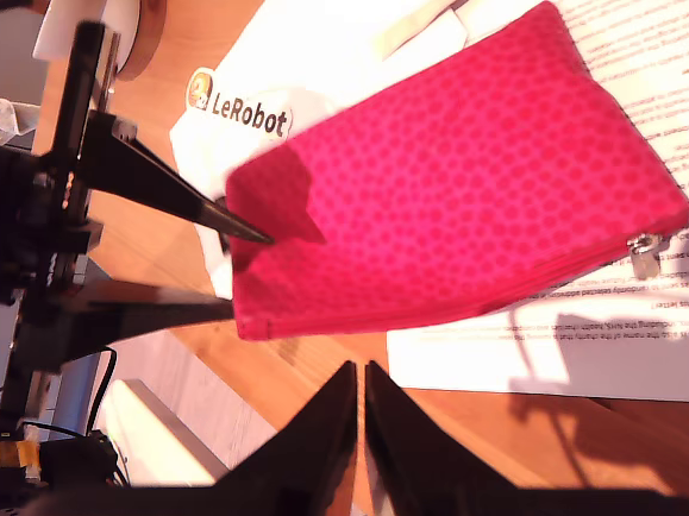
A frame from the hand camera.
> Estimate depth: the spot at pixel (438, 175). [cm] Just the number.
25.8
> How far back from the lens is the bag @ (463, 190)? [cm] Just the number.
25.3
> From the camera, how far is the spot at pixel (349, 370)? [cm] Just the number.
12.1
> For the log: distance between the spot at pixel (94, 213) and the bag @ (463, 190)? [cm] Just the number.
57.7
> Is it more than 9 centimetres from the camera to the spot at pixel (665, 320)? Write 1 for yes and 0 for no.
1
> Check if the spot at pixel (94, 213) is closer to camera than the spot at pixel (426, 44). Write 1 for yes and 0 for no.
0
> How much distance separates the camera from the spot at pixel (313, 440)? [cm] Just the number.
9.0
